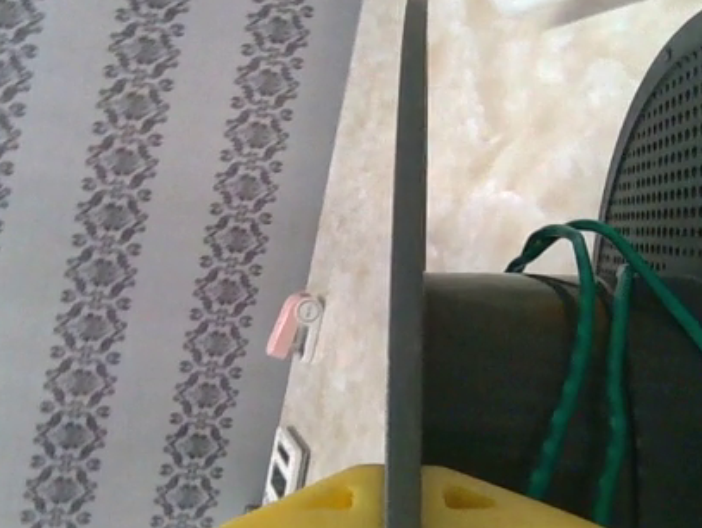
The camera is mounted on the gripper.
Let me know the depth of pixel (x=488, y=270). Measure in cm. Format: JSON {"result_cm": 36.2}
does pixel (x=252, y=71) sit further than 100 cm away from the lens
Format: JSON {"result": false}
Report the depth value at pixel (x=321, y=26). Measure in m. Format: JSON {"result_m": 0.774}
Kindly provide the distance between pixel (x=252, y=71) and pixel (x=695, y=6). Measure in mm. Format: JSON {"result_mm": 575}
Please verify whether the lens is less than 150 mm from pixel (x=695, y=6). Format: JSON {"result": false}
